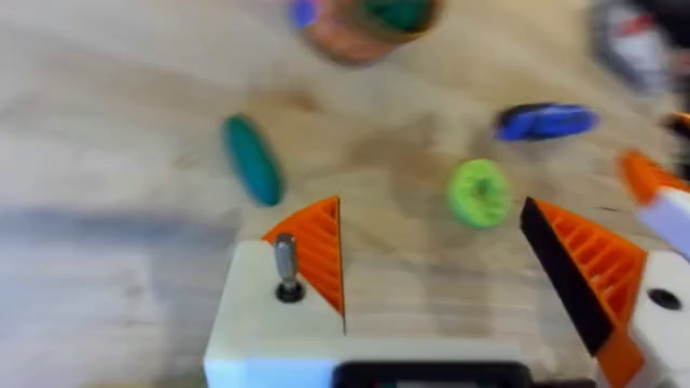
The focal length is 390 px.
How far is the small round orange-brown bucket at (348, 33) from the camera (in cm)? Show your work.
Actual span ≈ 12.5 cm
Opposite edges: (303, 32), (424, 32)
Span in the image = 424 − 303 = 121 px
Distance = focal length × actual span ÷ span in the image = 390 × 12.5 ÷ 121 = 40.3 cm
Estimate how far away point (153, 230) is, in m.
0.33
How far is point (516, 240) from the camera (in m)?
0.55
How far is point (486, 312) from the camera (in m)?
0.51
